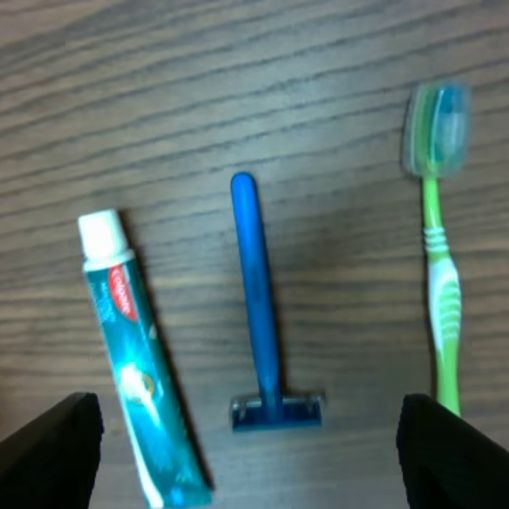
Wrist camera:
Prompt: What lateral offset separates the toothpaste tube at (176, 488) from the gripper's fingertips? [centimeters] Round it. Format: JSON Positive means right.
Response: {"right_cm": -3}

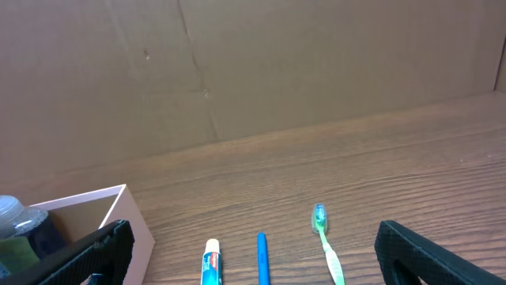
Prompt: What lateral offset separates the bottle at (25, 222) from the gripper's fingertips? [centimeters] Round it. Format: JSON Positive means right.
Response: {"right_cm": -26}

